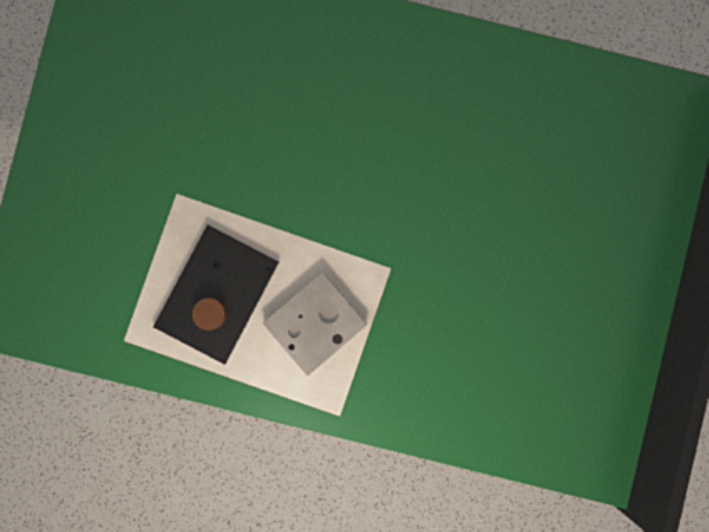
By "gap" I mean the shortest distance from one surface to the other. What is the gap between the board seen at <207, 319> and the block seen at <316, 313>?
~0.02 m

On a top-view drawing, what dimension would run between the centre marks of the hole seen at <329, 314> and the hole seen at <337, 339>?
~0.04 m

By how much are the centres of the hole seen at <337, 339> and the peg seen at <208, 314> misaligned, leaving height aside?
~0.21 m

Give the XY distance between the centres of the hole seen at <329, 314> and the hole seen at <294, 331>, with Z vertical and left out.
~0.06 m

